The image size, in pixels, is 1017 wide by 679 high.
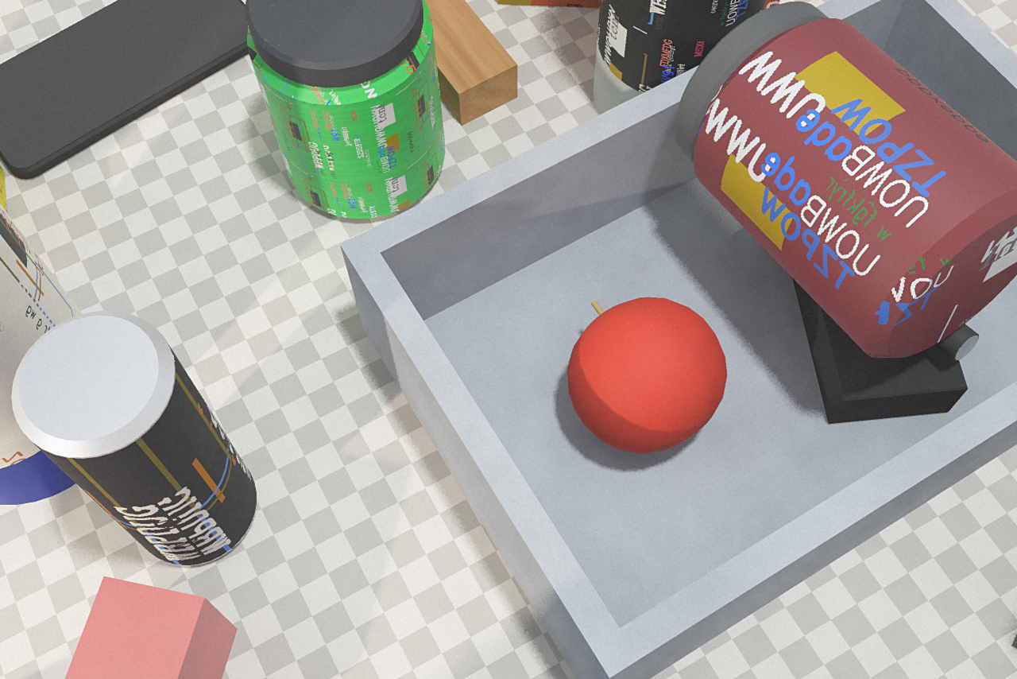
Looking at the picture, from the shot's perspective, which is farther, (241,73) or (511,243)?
(241,73)

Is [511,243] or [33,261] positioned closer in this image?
[33,261]

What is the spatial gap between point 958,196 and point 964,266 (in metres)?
0.028

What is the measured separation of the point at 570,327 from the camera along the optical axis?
20.26 inches

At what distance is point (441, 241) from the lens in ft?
1.539

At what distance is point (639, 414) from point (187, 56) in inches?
12.60

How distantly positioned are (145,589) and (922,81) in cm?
41.7

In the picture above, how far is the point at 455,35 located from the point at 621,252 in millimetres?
143

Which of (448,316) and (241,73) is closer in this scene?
(448,316)

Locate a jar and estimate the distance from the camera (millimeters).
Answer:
[852, 177], 404 millimeters

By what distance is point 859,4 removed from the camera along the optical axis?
1.662ft

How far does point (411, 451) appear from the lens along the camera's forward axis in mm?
491

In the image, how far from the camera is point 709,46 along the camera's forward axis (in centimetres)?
49.6

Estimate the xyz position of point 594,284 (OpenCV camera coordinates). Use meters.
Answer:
(0.041, -0.026, 0.525)

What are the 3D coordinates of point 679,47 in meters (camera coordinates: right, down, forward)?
(0.076, -0.130, 0.495)

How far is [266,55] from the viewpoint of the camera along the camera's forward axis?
1.500ft

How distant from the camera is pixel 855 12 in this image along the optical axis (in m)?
0.505

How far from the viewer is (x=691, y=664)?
448 mm
